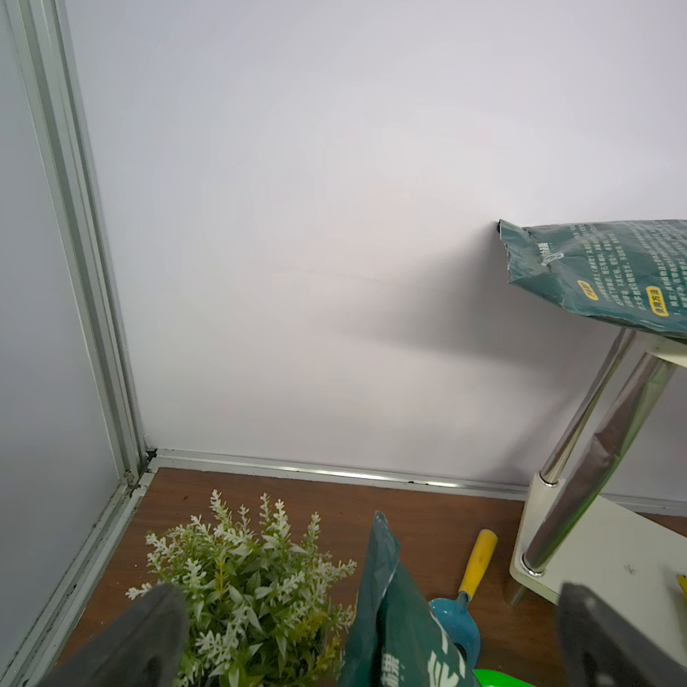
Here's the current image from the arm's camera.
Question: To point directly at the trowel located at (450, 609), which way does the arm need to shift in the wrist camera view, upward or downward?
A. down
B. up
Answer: A.

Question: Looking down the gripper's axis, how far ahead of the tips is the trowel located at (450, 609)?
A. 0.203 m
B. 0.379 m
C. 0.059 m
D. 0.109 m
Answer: A.

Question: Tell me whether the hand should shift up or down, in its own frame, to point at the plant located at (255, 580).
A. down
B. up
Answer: A.

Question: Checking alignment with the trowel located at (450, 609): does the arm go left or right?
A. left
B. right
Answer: B.

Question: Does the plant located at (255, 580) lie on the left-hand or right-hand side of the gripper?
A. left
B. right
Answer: A.

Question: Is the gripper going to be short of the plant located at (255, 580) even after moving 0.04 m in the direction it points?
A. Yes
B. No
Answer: A.

